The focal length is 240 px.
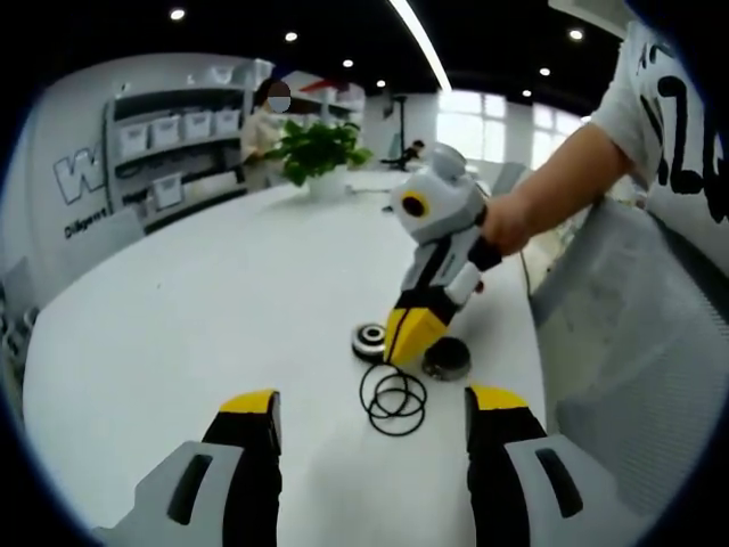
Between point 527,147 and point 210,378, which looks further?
point 527,147

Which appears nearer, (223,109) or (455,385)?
(455,385)

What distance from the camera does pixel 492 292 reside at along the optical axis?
0.316m

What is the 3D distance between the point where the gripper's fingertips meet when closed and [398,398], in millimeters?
79

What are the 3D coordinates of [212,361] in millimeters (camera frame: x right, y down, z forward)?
(-163, 85, 203)

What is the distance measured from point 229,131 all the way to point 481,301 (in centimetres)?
246.7

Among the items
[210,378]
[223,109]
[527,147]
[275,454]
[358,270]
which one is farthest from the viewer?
[527,147]

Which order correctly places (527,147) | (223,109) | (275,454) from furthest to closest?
(527,147)
(223,109)
(275,454)

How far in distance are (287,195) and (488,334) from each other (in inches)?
39.32

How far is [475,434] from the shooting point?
6.9 cm

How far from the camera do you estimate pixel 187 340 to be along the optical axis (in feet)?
0.739

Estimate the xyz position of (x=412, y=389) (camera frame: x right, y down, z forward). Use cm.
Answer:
(3.7, 9.3, 19.0)

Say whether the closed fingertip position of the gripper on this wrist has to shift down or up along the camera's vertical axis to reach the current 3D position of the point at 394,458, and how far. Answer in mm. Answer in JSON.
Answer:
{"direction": "down", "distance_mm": 66}

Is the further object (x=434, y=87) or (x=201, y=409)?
(x=434, y=87)

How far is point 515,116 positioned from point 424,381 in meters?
5.328

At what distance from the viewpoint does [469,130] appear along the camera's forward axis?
3.807 metres

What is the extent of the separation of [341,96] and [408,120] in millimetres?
1582

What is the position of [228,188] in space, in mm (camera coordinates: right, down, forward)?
(-1482, -962, 2105)

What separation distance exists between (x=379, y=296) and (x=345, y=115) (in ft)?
14.265

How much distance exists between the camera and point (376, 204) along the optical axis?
759 millimetres

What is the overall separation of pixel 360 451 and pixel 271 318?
18.6 centimetres

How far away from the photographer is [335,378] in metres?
0.199

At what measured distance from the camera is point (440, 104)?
3790mm

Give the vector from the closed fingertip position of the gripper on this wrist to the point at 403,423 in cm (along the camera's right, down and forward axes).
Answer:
(2.3, 5.1, 4.5)

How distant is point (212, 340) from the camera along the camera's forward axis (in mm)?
230

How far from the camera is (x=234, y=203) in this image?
0.955 m

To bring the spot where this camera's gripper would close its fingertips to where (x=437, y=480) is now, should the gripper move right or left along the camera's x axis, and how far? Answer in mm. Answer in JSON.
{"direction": "right", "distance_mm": 43}
